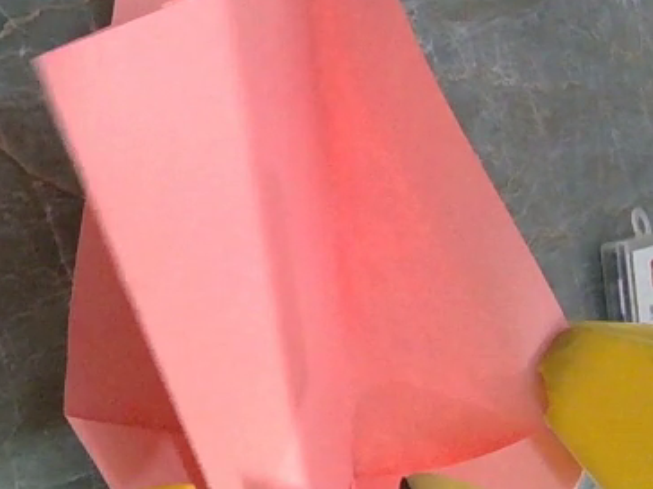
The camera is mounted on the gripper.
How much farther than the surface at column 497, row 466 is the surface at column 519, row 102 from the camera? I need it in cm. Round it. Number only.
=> 14
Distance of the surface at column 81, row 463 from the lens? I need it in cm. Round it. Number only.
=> 13
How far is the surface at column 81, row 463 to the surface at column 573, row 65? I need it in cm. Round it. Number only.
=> 24
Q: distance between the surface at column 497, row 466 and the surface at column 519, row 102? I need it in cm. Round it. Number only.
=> 17
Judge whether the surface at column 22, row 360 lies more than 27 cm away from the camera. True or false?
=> false
